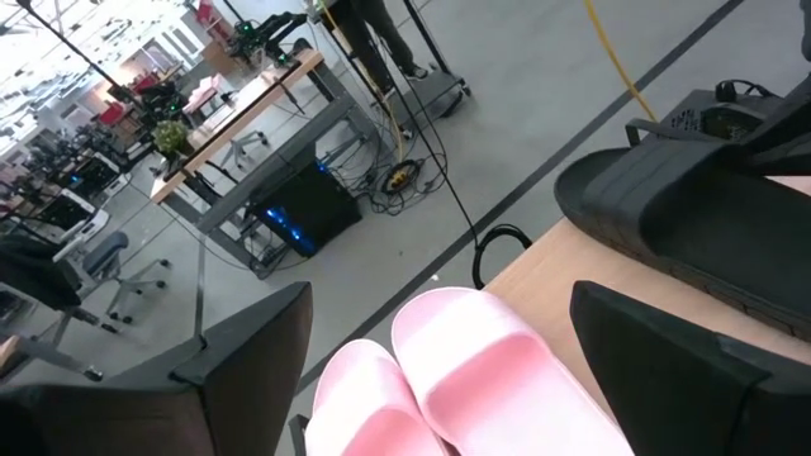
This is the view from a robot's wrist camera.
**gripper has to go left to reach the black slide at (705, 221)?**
no

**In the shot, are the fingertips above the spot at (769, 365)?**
Yes.

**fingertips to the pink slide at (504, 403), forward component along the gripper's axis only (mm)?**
About 118 millimeters along the axis.

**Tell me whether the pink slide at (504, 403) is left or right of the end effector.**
Right for the pink slide at (504, 403).

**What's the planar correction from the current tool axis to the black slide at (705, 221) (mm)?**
Move 193 millimeters to the right and 33 millimeters down.

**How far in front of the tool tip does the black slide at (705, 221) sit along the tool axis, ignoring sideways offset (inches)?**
About 6.6 inches.

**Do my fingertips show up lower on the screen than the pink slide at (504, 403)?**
No.

